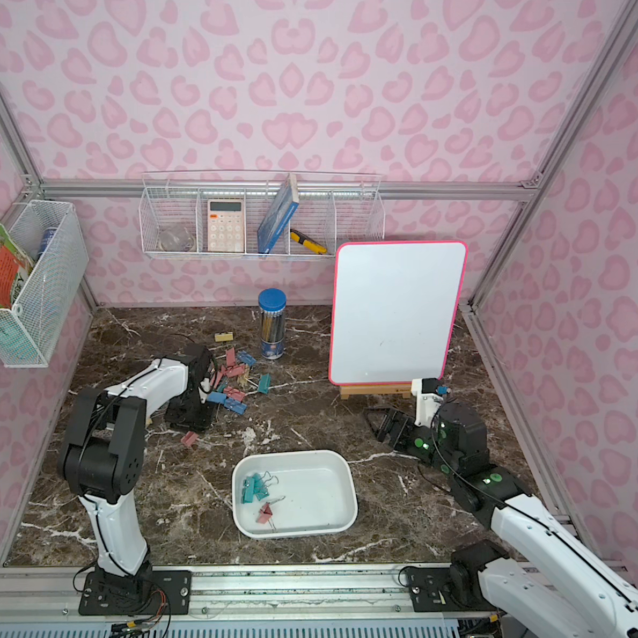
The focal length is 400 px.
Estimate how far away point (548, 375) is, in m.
0.976
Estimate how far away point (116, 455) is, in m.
0.510
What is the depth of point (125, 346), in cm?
113.3
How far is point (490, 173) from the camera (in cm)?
96.5
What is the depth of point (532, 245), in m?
1.031
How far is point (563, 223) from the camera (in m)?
0.922
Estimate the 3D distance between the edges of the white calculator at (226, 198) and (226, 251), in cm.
12.9
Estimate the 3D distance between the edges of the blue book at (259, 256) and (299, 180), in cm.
19.7
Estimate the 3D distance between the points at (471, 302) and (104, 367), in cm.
111.3
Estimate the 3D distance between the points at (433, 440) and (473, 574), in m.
0.213
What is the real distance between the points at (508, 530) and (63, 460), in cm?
59.8
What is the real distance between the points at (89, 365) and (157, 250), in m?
0.373
